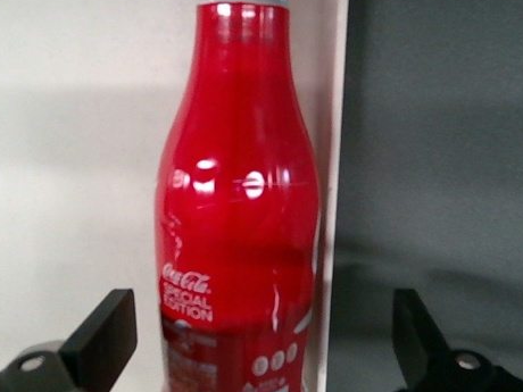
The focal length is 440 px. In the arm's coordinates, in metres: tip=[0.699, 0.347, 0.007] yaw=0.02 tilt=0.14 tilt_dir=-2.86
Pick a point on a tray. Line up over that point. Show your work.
Tray: pixel (43, 44)
Going straight down, the gripper lands at: (259, 297)
Gap right in the image ≈ -0.097 m
Gap up in the image ≈ 0.092 m
Image right, in the arm's axes = (cos(yaw), sin(yaw)) = (cos(0.02), sin(0.02)) = (1.000, 0.020)
Image up, in the arm's axes = (-sin(yaw), cos(yaw)) = (-0.020, 1.000)
Move = gap right × image right + gap up × image up = -0.097 × (1.000, 0.020) + 0.092 × (-0.020, 1.000) = (-0.099, 0.090) m
New position = tip + move = (0.699, 0.347) + (-0.099, 0.090) = (0.600, 0.437) m
Length of the move = √((-0.099)² + 0.090²) = 0.134 m
Lined up before the move (within 0.02 m)? 0.134 ≥ 0.02, so no
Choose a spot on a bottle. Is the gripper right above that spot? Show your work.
Bottle: pixel (241, 180)
Going straight down, the gripper lands at: (259, 297)
Gap right in the image ≈ 0.001 m
Gap up in the image ≈ 0.048 m
Image right, in the arm's axes = (cos(yaw), sin(yaw)) = (cos(0.02), sin(0.02)) = (1.000, 0.020)
Image up, in the arm's axes = (-sin(yaw), cos(yaw)) = (-0.020, 1.000)
Move = gap right × image right + gap up × image up = 0.001 × (1.000, 0.020) + 0.048 × (-0.020, 1.000) = (0.000, 0.048) m
New position = tip + move = (0.699, 0.347) + (0.000, 0.048) = (0.699, 0.395) m
Length of the move = √(0.000² + 0.048²) = 0.048 m
Lined up (within 0.02 m)? 0.048 ≥ 0.02, so no
